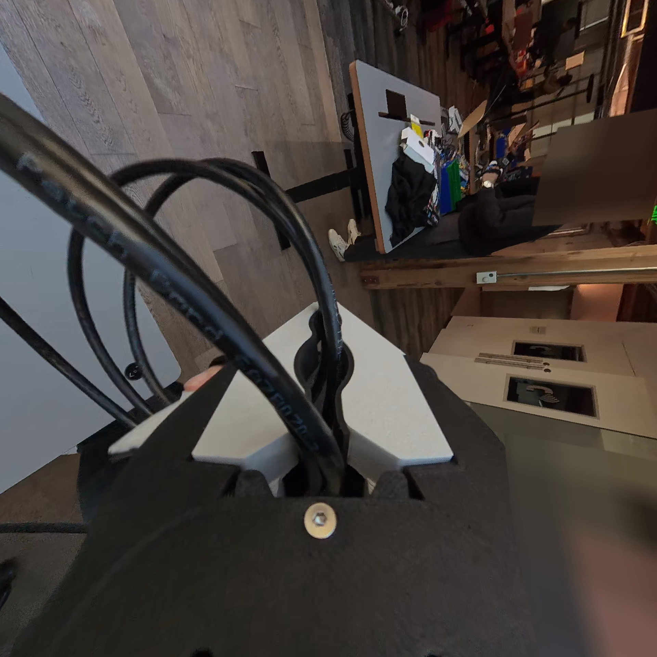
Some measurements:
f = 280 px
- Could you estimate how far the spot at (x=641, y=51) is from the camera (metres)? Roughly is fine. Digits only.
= 3.93
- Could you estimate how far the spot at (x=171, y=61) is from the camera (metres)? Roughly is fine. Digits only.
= 1.22
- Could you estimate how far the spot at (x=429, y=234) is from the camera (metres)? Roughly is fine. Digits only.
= 1.83
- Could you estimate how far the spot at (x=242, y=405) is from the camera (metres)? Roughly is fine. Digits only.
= 0.08
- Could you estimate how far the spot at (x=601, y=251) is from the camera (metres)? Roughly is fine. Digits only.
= 1.71
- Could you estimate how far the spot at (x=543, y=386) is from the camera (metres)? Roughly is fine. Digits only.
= 3.32
